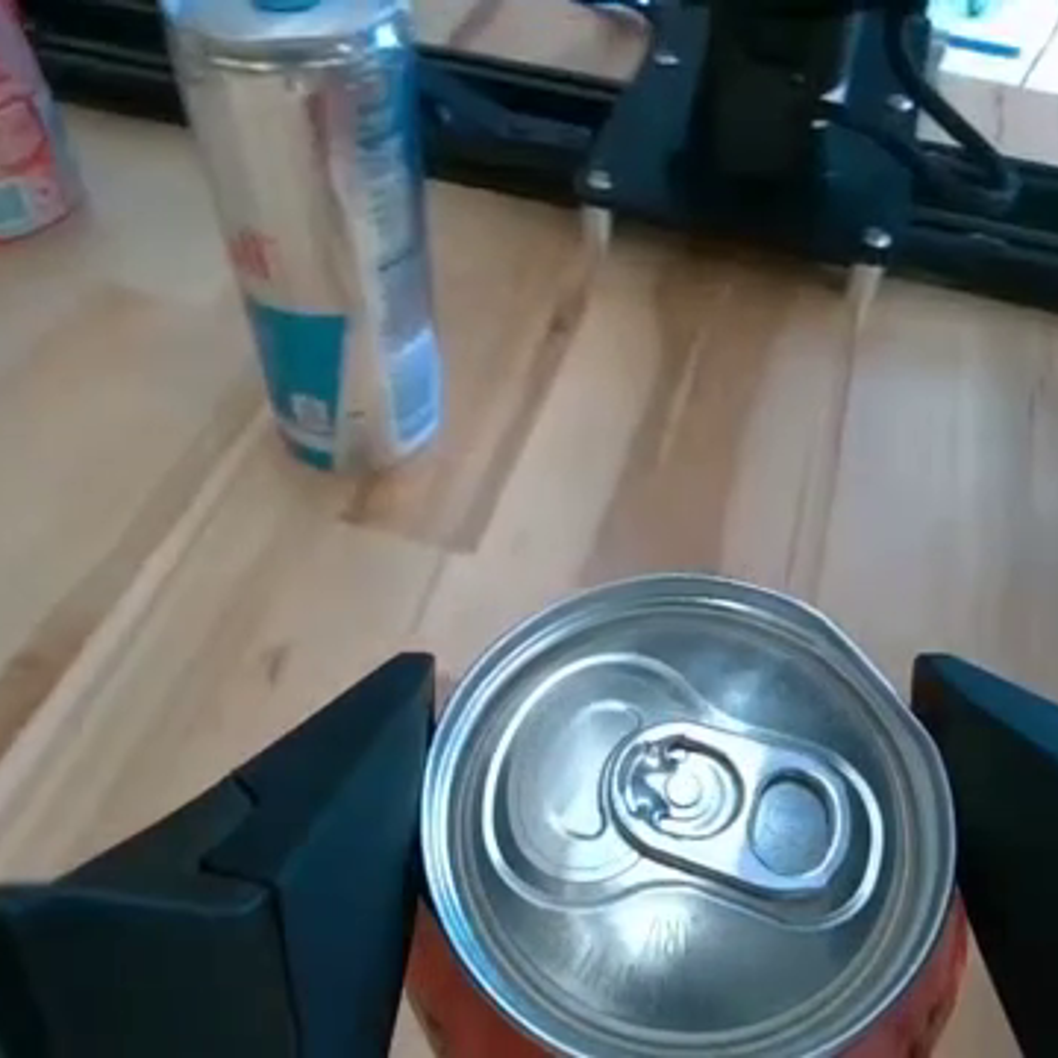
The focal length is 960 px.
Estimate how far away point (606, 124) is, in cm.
38.9
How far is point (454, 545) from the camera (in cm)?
28.3
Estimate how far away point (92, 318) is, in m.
0.34
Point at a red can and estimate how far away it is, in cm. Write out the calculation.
Pixel: (692, 812)
Endpoints: (424, 817), (953, 817)
Size in pixels = 953 - 424 = 529 px
Actual size: about 5.0 cm
Distance = focal length * actual size / size in pixels = 960 * 5.0 / 529 = 9.1 cm
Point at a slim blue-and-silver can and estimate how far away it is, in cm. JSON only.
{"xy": [292, 69], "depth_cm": 20.1}
